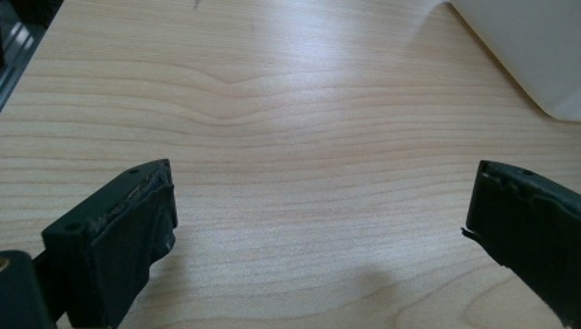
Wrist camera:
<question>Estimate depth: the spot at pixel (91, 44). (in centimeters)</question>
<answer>15.4</answer>
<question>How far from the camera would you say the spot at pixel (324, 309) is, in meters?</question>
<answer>0.103</answer>
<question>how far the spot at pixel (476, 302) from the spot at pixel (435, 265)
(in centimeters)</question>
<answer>1.9</answer>
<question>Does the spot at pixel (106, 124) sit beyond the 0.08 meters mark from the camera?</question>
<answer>yes</answer>
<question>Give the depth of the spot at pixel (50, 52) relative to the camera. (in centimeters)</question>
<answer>14.6</answer>
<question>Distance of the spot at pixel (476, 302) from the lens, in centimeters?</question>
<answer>11.4</answer>
